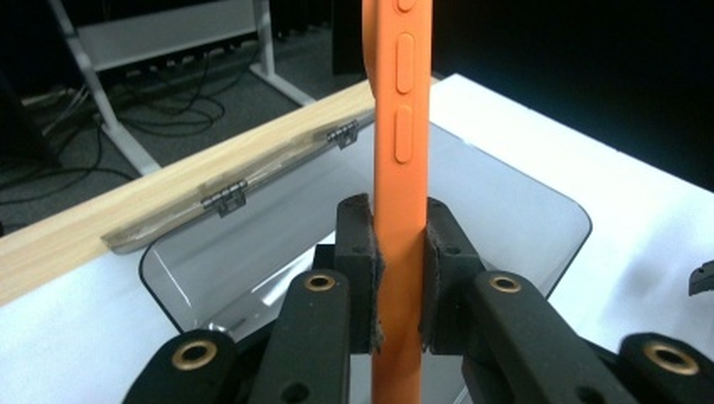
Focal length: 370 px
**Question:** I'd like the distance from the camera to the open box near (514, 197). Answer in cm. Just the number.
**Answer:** 27.4

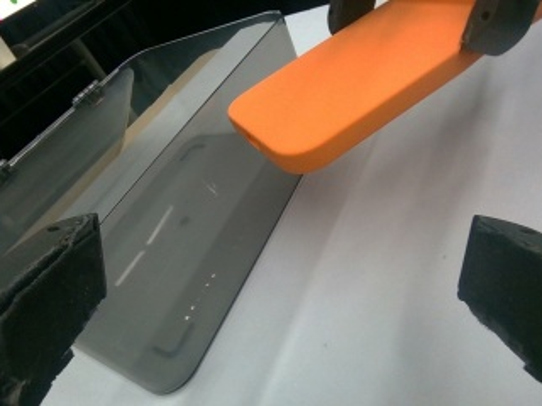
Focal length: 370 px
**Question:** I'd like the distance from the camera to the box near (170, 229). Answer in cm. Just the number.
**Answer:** 17.1

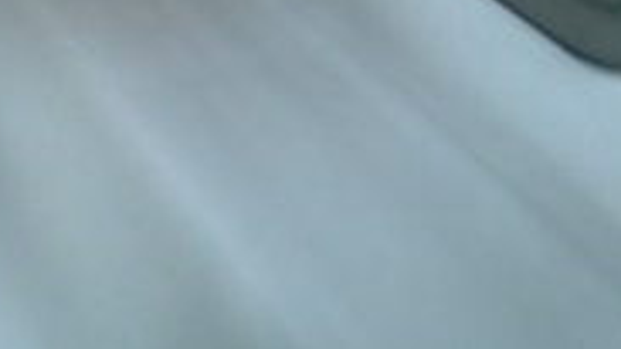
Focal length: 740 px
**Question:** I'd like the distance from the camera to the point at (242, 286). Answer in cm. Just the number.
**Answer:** 16.8

